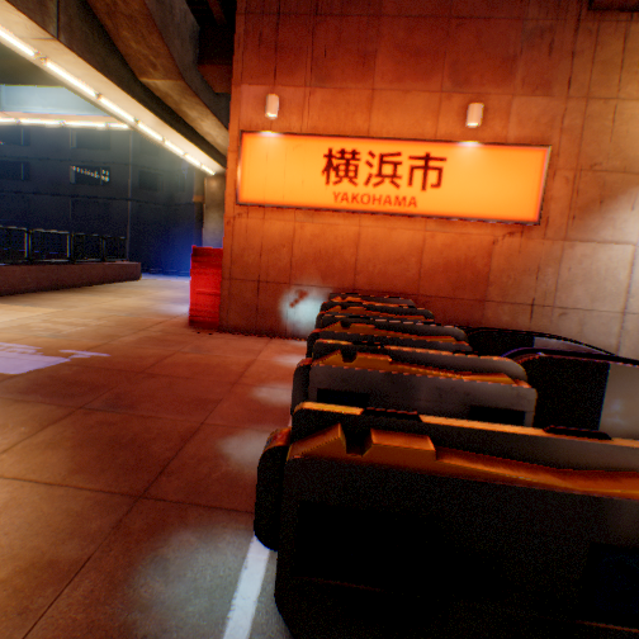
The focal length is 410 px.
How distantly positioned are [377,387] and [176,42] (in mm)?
11702

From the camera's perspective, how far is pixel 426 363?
387 cm

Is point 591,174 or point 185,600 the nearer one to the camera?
point 185,600

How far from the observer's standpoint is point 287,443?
228 centimetres

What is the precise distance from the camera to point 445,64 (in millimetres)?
8852

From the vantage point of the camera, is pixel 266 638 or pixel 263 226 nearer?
pixel 266 638

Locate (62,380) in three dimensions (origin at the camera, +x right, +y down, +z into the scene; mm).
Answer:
(-3651, 865, 5561)

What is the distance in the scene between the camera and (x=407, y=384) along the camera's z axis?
3707 millimetres

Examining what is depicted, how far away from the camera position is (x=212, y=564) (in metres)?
2.65

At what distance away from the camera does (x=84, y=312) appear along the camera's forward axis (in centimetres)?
1072

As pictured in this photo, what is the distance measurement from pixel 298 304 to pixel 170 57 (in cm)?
767

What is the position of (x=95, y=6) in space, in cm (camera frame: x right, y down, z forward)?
(-532, -743, 902)

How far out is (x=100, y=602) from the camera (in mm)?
2281

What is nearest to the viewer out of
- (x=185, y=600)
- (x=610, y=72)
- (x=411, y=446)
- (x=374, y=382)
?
(x=411, y=446)

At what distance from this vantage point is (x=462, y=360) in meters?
3.86

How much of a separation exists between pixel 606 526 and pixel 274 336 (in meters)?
8.25

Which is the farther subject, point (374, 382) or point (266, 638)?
point (374, 382)

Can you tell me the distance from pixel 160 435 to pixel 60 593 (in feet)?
6.69

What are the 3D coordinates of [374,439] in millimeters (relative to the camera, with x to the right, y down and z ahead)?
(262, 583, 2035)

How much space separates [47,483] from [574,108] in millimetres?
11203

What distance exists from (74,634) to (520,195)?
9920 mm

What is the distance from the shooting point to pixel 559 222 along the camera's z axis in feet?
30.4

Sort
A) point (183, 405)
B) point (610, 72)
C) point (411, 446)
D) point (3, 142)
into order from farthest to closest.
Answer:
point (3, 142), point (610, 72), point (183, 405), point (411, 446)
